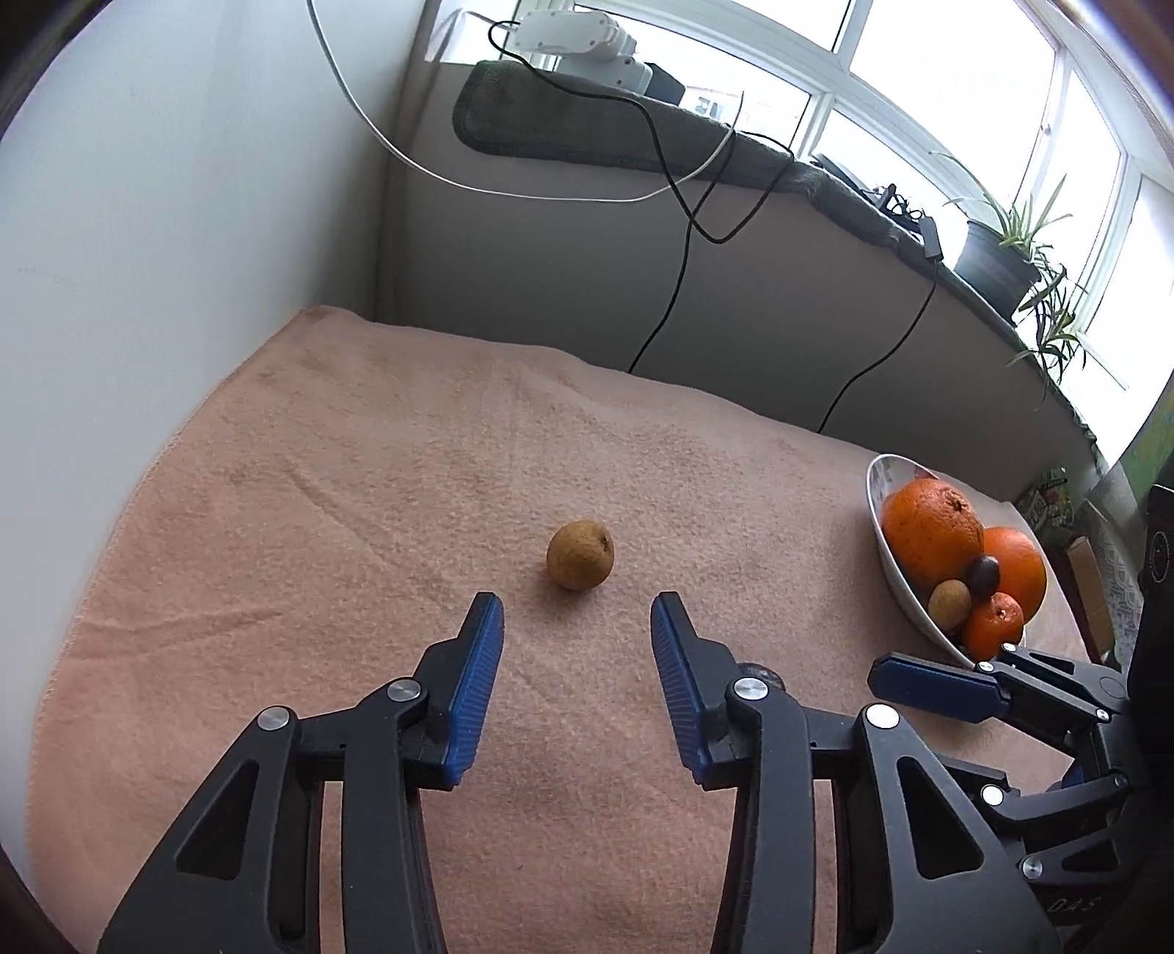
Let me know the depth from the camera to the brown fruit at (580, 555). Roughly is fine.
about 0.16 m
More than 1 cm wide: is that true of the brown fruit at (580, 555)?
yes
